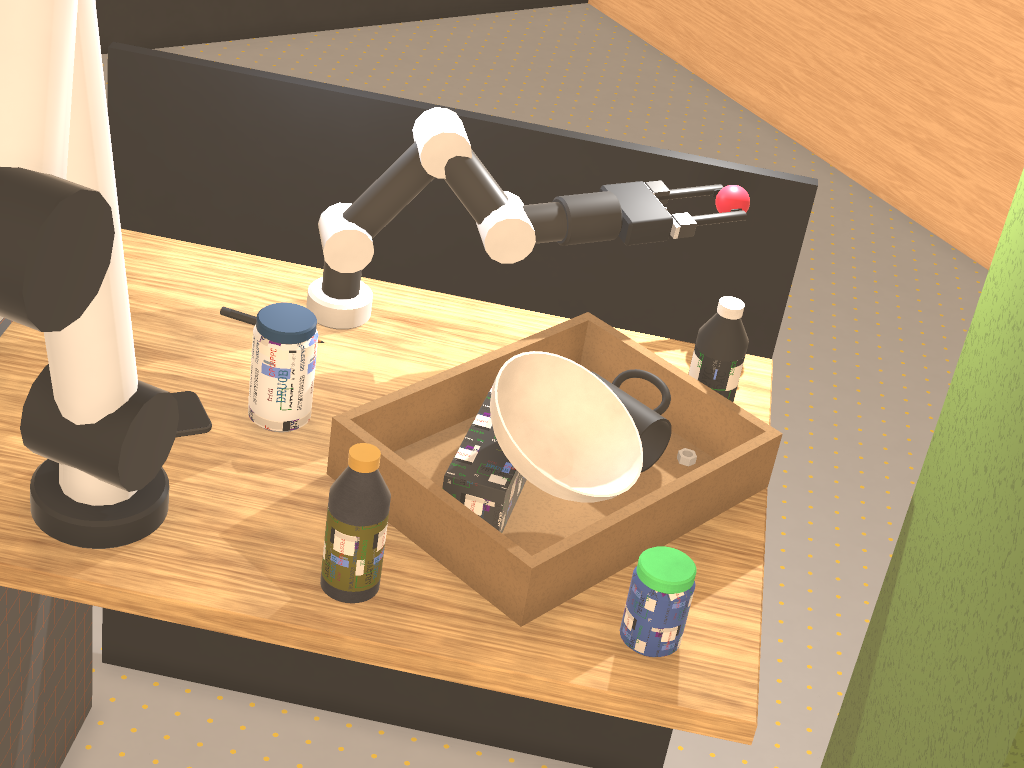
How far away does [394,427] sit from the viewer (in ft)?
6.09

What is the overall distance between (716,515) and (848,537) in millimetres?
1561

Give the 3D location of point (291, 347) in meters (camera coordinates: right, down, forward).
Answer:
(-0.236, -0.039, 1.819)

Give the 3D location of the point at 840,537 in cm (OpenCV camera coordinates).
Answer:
(64.9, 30.3, 335.2)

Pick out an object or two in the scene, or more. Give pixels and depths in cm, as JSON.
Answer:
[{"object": "nut", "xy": [686, 457], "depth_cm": 193.0}]

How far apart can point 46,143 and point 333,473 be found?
27.62 inches

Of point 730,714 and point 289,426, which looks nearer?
point 730,714

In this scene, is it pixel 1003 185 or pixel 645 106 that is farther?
pixel 645 106

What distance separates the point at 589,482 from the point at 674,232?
394 millimetres

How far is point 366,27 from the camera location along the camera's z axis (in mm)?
5180

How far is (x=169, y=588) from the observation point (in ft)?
5.40

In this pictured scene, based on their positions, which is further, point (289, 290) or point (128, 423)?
point (289, 290)

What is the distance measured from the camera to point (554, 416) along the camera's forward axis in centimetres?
184.0

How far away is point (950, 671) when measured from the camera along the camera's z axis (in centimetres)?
184.6

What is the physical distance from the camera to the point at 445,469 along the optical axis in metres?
1.86

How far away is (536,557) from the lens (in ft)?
5.39

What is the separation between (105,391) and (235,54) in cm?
344.1

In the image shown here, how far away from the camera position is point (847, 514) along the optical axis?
3.42 metres
